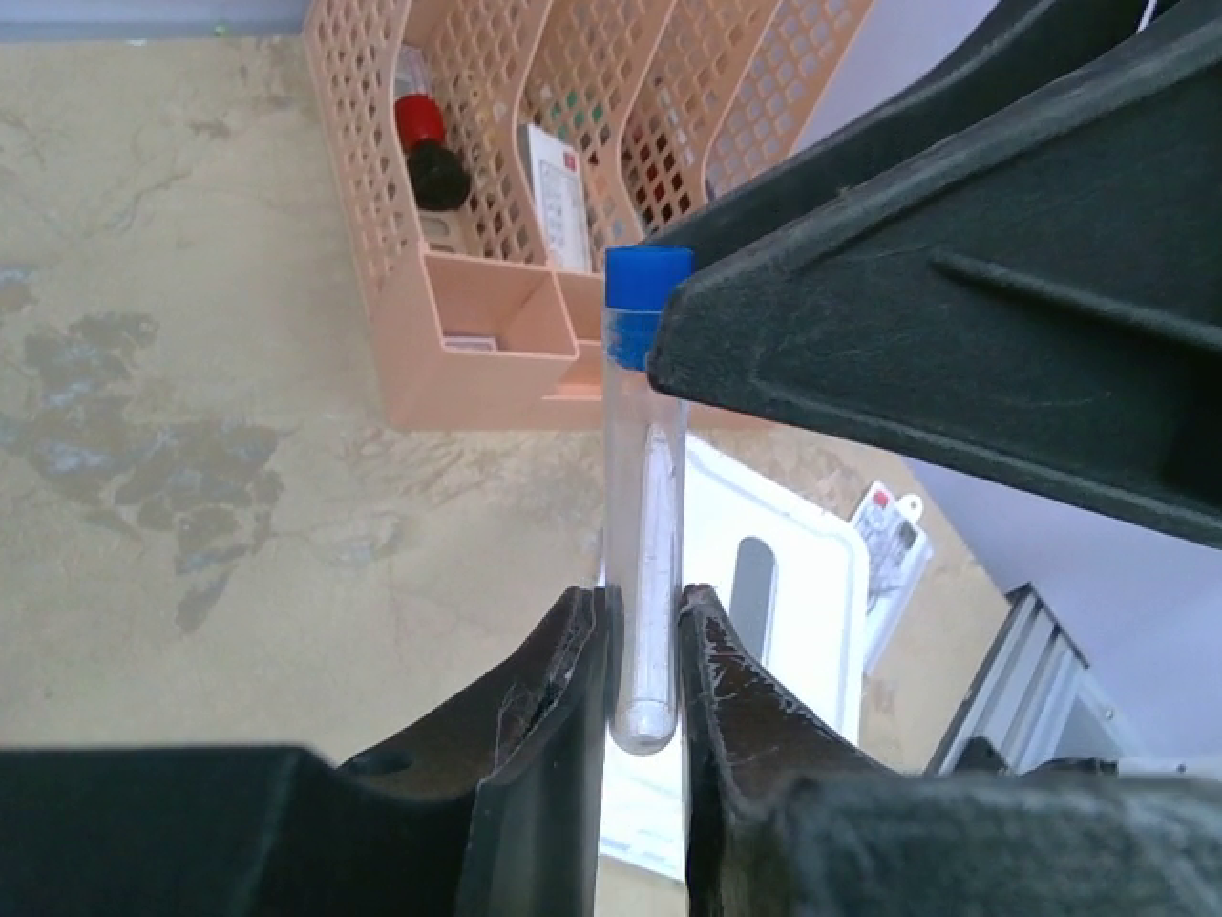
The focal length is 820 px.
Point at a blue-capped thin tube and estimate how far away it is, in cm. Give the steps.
Location: (644, 419)
Opposite edges: (632, 753), (649, 247)
Size in pixels = √((649 - 632)² + (753 - 247)²) = 506 px
Actual size ≈ 7.4 cm
Distance from the camera = focal length · actual size / size in pixels = 820 · 7.4 / 506 = 12.0 cm
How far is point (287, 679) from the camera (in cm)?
38.8
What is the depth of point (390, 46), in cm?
46.7
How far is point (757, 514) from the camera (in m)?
0.60
